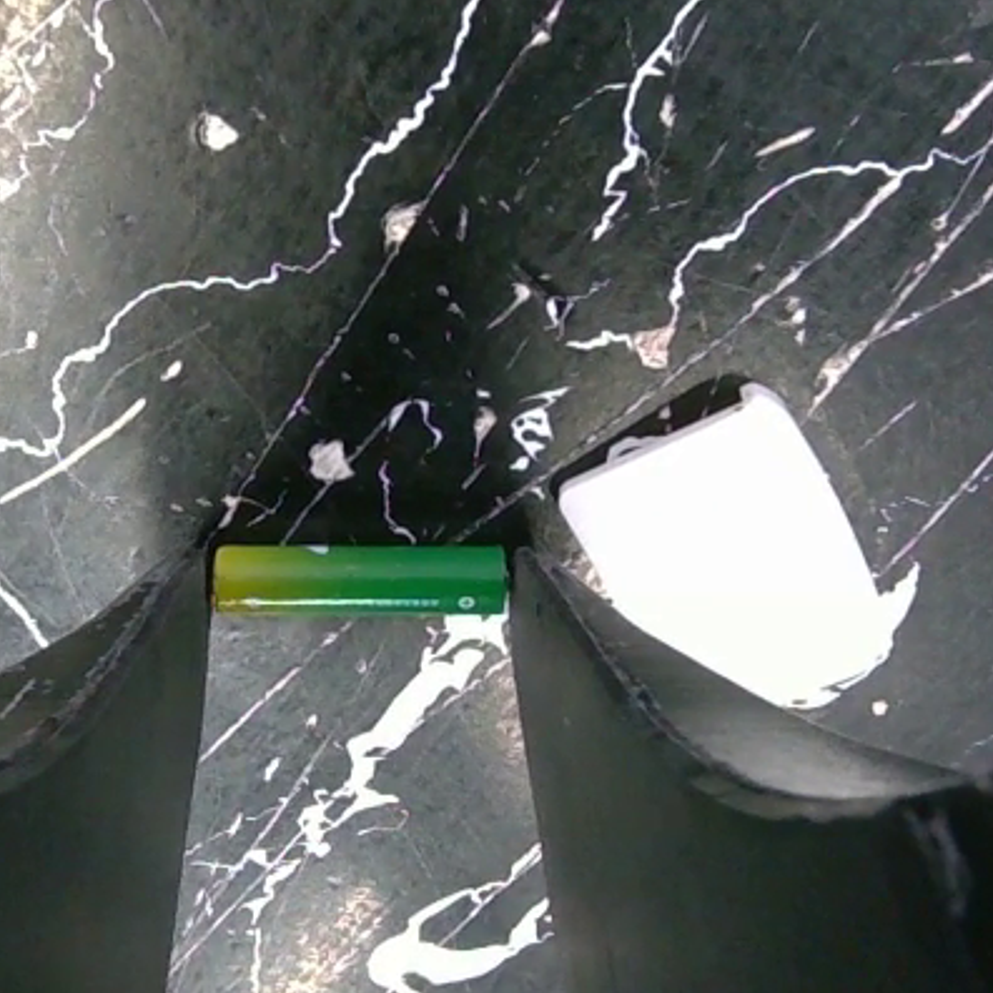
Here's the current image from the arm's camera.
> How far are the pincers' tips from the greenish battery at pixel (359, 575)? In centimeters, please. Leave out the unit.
0.5
